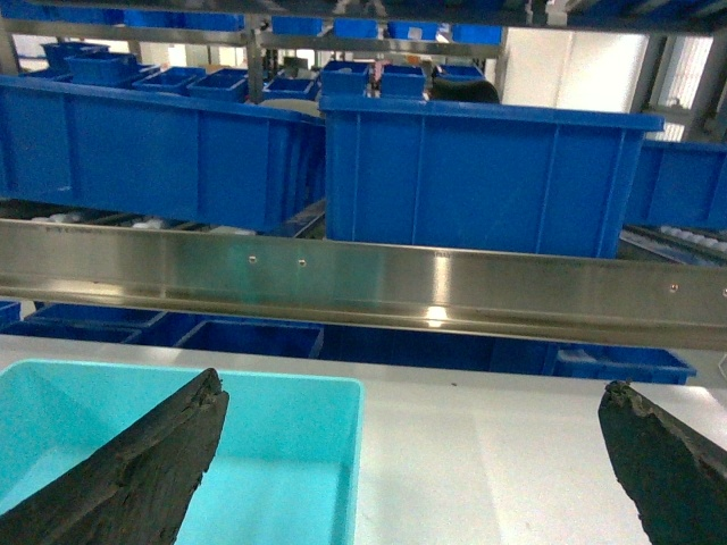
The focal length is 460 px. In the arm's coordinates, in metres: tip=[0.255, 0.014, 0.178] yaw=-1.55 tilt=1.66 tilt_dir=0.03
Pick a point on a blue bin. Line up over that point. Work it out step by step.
Blue bin: pixel (285, 455)
Spot straight below the gripper: below the picture
Offset right in the picture ≈ -0.084 m
Offset up in the picture ≈ 0.239 m
Picture right, in the arm's axes = (cos(yaw), sin(yaw)) = (cos(-1.55), sin(-1.55)) = (0.021, -1.000)
Picture up, in the arm's axes = (-sin(yaw), cos(yaw)) = (1.000, 0.021)
Move = offset right × picture right + offset up × picture up = -0.084 × (0.021, -1.000) + 0.239 × (1.000, 0.021) = (0.237, 0.089) m
Goal = tip + move = (0.255, 0.014) + (0.237, 0.089) = (0.492, 0.103) m
Distance to move = √(0.237² + 0.089²) = 0.253 m
Lined up before moving (within 0.02 m)? 0.253 ≥ 0.02, so no
